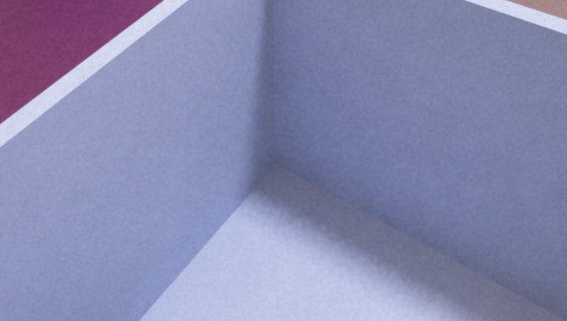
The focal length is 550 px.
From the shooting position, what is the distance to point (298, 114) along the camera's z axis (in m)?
0.419

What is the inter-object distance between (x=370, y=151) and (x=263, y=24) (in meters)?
0.120

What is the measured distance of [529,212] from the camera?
350 mm

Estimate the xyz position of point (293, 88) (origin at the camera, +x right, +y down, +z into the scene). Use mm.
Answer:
(7, -53, 401)

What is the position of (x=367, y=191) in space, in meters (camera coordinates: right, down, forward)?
(0.066, 0.024, 0.434)

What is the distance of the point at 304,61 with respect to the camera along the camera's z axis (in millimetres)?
375

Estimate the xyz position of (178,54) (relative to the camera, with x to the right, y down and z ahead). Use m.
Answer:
(-0.057, -0.057, 0.293)

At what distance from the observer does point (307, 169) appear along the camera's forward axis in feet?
1.520

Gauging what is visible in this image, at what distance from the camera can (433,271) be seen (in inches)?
16.68

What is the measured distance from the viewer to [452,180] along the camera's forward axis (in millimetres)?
370

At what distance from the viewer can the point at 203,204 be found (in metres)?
0.401

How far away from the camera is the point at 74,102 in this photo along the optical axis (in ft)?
0.795

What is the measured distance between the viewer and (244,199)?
18.18 inches
